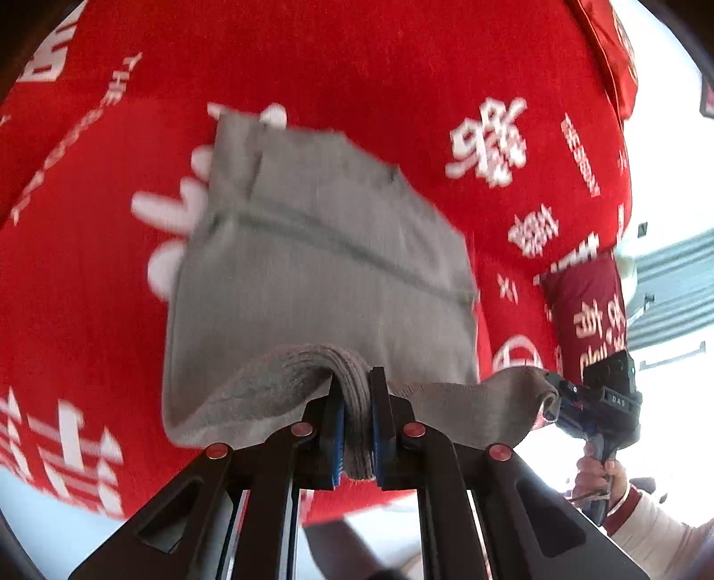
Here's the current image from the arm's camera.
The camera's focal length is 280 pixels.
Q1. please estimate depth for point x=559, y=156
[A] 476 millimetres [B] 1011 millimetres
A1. A

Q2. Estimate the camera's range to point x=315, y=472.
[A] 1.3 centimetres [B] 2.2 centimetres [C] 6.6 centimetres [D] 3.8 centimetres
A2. C

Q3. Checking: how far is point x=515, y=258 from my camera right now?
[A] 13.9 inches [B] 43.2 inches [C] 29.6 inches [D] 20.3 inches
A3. C

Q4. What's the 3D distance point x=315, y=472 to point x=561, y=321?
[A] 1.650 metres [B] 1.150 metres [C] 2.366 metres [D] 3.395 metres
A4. B

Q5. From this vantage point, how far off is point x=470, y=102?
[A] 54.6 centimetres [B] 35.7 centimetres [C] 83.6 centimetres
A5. B

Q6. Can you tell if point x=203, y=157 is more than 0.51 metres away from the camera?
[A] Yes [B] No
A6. B

